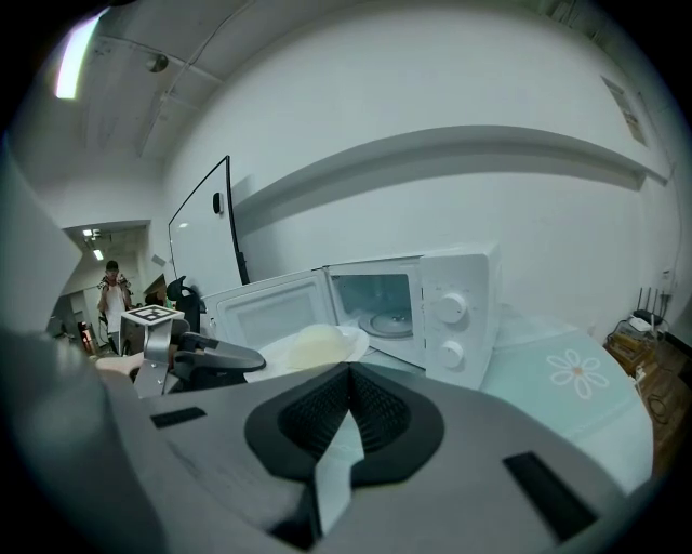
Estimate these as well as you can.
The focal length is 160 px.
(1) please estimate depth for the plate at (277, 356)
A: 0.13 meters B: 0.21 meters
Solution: B
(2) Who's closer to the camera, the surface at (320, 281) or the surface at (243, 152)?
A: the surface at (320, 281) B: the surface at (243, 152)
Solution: A
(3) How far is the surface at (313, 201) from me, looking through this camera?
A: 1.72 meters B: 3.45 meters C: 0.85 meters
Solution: C
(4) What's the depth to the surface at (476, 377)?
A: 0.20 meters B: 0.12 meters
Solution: A
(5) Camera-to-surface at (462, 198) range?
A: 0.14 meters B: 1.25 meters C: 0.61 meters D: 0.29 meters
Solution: C
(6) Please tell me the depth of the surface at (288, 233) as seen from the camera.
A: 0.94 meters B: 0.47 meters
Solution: A
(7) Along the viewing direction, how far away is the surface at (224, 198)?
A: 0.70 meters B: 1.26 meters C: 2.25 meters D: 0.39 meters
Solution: A
